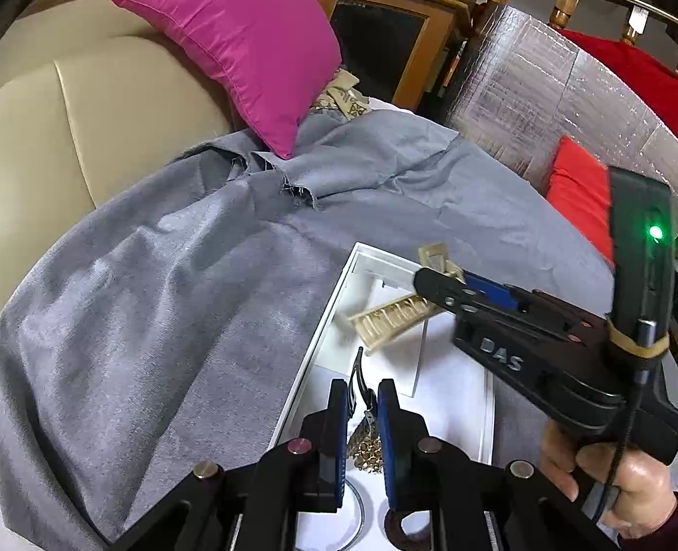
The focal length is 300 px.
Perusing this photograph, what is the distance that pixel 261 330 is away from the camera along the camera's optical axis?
23.1 centimetres

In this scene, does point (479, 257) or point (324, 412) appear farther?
point (479, 257)

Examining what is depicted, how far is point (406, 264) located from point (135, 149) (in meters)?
0.33

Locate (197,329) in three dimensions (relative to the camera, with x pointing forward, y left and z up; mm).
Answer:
(211, 109, -38)

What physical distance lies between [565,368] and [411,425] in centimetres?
5.9

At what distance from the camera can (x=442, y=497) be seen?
0.172ft

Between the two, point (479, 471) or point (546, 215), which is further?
point (546, 215)

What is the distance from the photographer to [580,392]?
7.3 cm

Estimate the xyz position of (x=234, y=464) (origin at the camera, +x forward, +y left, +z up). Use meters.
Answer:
(0.161, 0.071, -0.121)

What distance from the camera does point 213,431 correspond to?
17.2 cm

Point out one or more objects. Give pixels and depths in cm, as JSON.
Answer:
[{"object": "dark clasp", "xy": [365, 438], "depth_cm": 17.9}, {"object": "white tray", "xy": [309, 361], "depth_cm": 18.3}]

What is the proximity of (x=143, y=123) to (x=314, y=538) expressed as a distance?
1.409 ft

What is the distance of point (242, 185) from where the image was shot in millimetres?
313

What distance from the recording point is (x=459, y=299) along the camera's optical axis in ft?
0.50

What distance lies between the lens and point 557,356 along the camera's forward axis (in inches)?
3.42

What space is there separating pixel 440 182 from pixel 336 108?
0.24m

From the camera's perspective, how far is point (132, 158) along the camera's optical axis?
0.878ft
